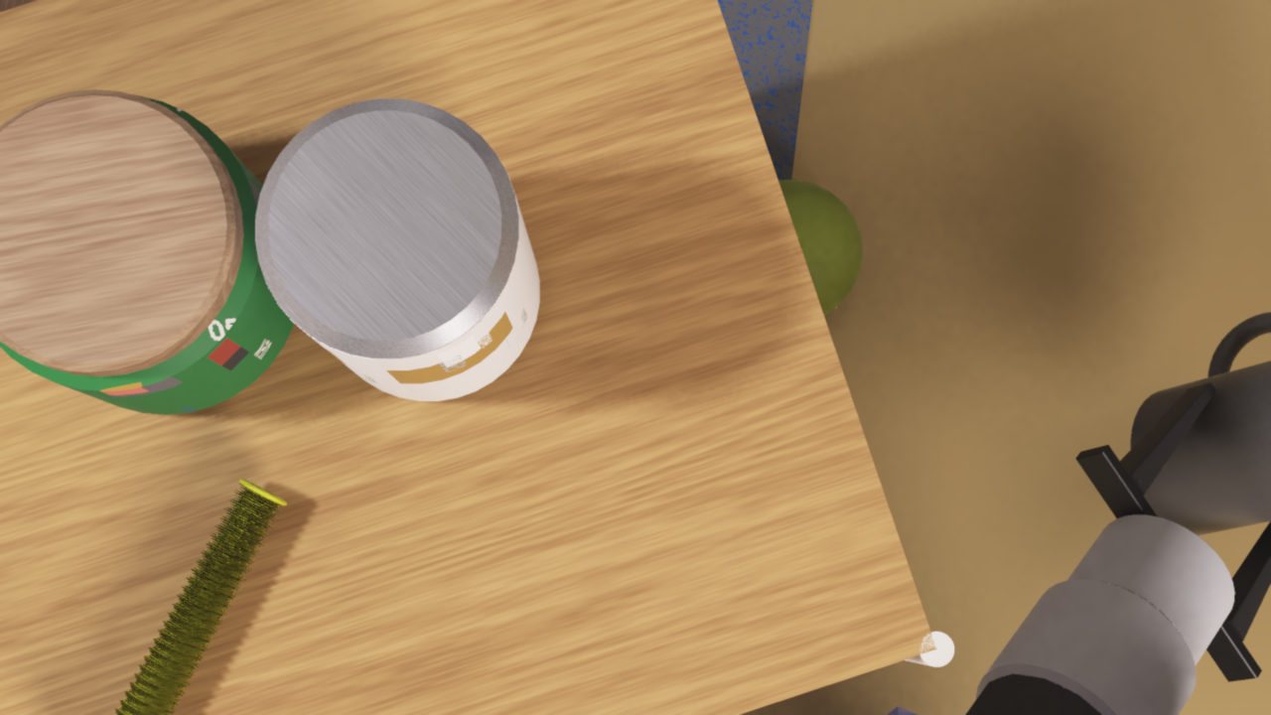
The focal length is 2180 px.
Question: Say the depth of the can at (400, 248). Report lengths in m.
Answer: 0.540

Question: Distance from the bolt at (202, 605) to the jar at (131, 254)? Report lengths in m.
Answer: 0.121

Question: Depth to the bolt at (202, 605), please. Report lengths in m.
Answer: 0.633

